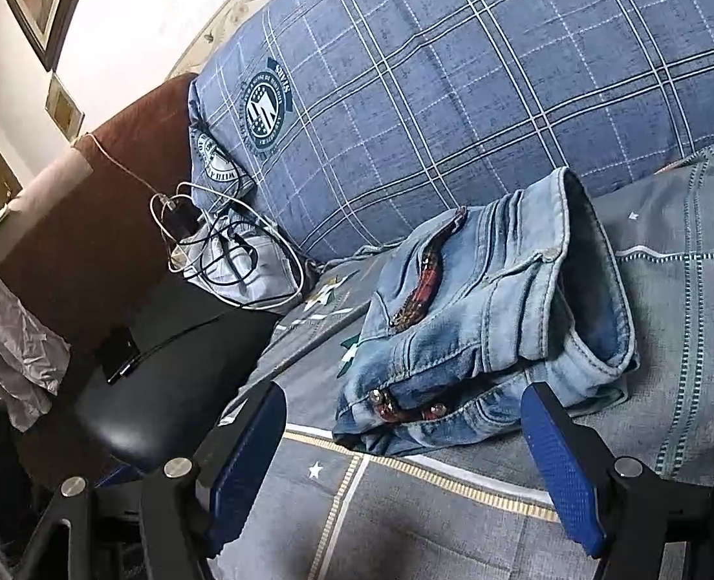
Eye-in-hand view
What's the range from the camera to the jeans seen at x=488, y=319 (cm)?

20.7cm.

camera to the surface at x=302, y=247 longer than camera to the surface at x=515, y=21? (yes/no)

yes

The surface at x=559, y=94: more than 30cm from the lens or not? (yes/no)

yes

The jeans seen at x=488, y=319 from the surface at x=215, y=96, distance (cm)?

Roughly 71.3cm.

Need depth of the surface at x=467, y=25 from the camera. Give it in cm.

Roughly 38.9cm.

Measure how much further back the surface at x=330, y=12 is relative to the surface at x=524, y=19. Give it in cm.

Looks like 13.3cm.

distance from the surface at x=559, y=94 to the surface at x=330, y=12 (cm)?

34.5cm

What distance separates the surface at x=467, y=25 from the surface at x=302, y=247 (cm)?

I'd say 46.5cm.

